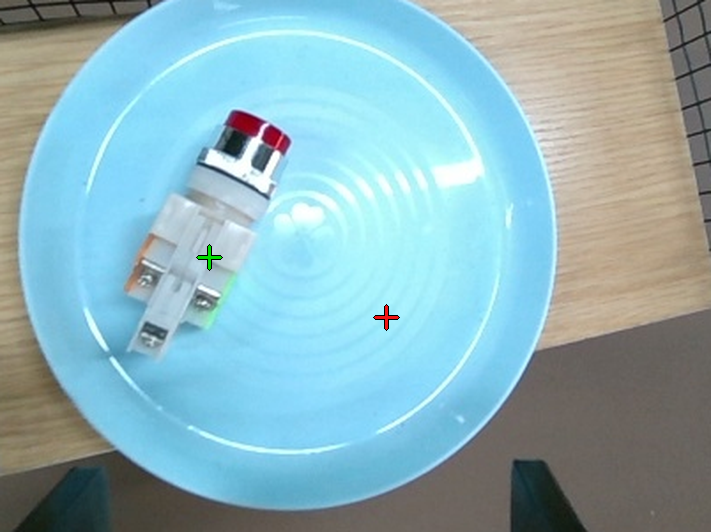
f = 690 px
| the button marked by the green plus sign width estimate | 2.9 centimetres. |
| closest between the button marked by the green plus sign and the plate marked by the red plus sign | The button. |
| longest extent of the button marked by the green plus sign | 8.2 centimetres. |
